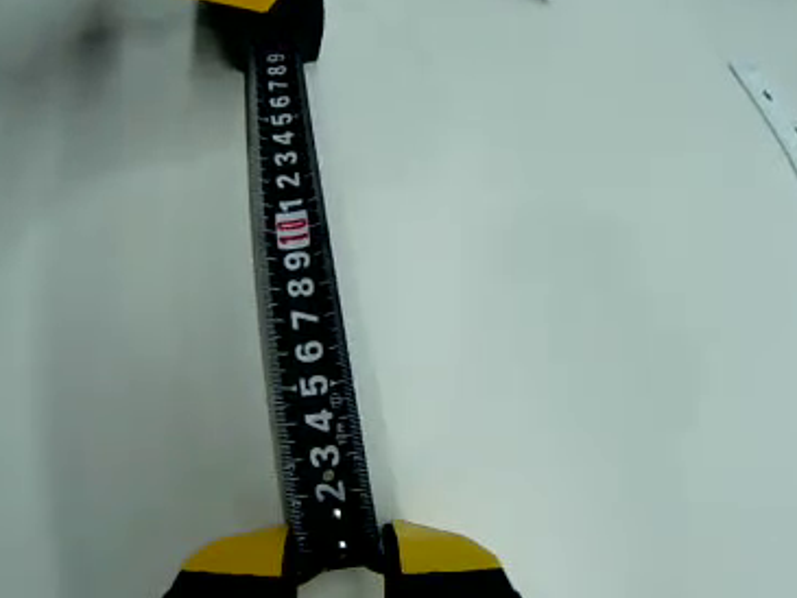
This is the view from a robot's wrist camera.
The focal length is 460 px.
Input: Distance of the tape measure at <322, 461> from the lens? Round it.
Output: About 11 centimeters.
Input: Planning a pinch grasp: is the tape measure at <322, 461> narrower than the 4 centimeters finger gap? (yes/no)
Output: Yes.
